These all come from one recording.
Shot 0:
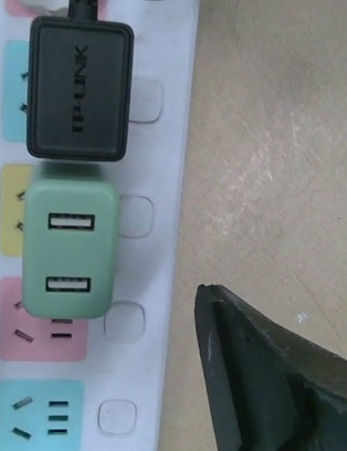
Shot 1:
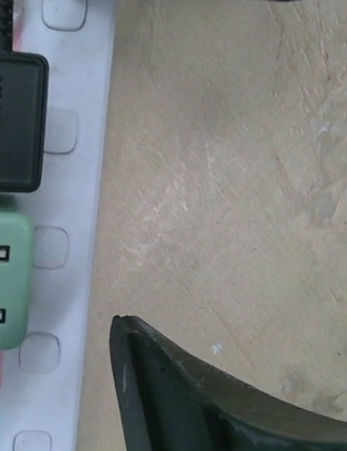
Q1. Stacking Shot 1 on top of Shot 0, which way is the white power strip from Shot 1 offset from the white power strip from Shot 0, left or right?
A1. left

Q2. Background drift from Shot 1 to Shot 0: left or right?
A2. right

